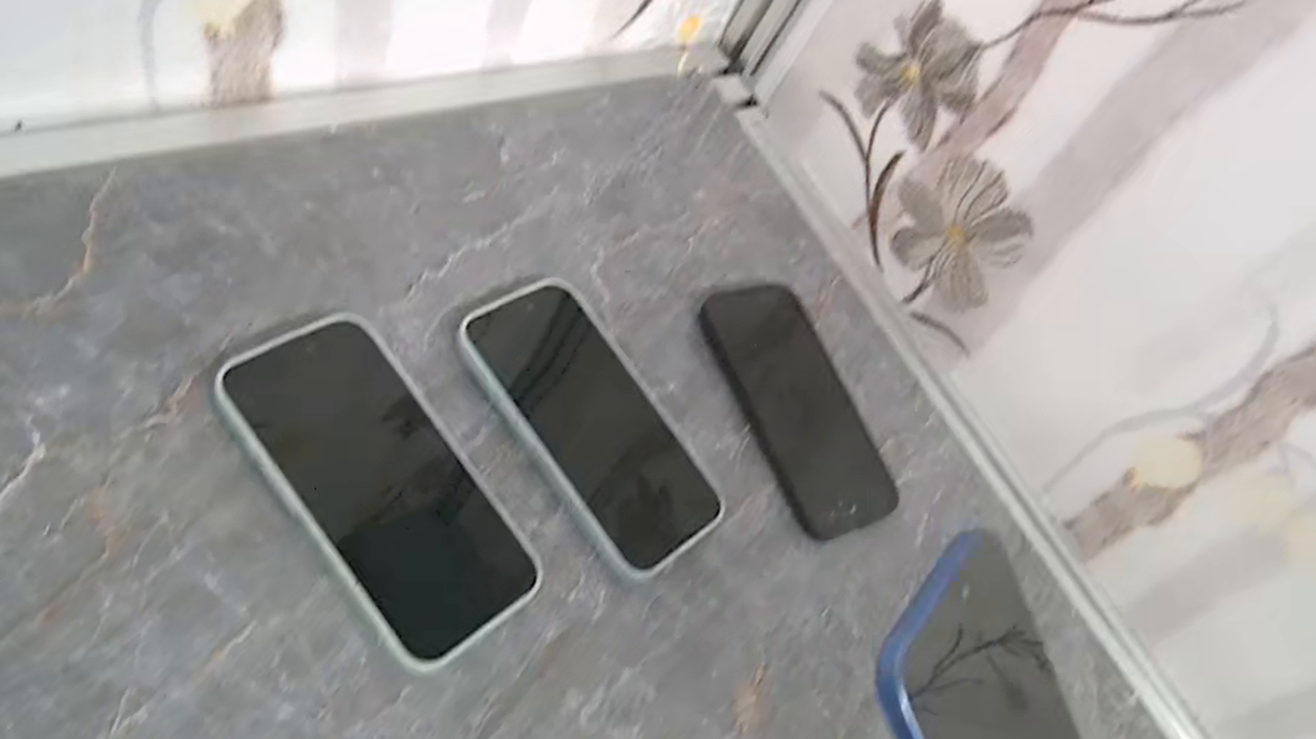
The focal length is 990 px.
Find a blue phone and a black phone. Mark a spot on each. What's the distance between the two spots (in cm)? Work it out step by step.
Blue phone: pixel (966, 682), depth ~ 24.9 cm
Black phone: pixel (819, 450), depth ~ 56.1 cm
Offset in the image plane ~ 4.5 cm
Depth offset = 56.1 - 24.9 = 31.2 cm
Distance = sqrt(offset in the image plane**2 + depth offset**2) = sqrt(4.5**2 + 31.2**2) = 31.5 cm
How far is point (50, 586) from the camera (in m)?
0.35
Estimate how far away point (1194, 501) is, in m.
0.65
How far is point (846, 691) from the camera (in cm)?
50.2
